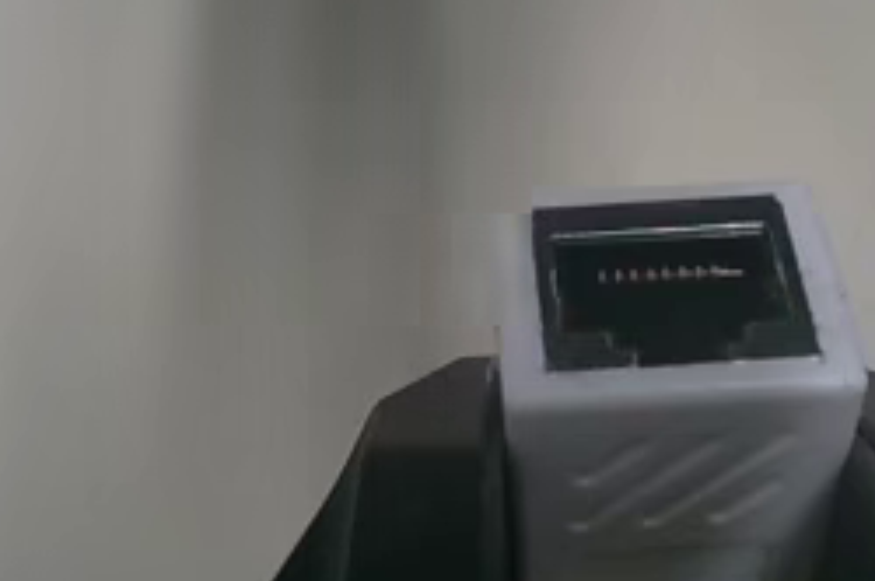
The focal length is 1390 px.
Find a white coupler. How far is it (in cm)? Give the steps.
Position in the image: (684, 425)
Opposite edges: (510, 461), (853, 443)
Apparent span = sqrt((853 - 510)^2 + (461 - 443)^2) = 343 px
Physical span ≈ 2.0 cm
Distance from the camera = focal length * physical span / apparent span = 1390 * 2.0 / 343 = 8.1 cm
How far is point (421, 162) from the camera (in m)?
0.122
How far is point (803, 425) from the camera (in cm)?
7.8
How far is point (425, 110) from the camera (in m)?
0.126
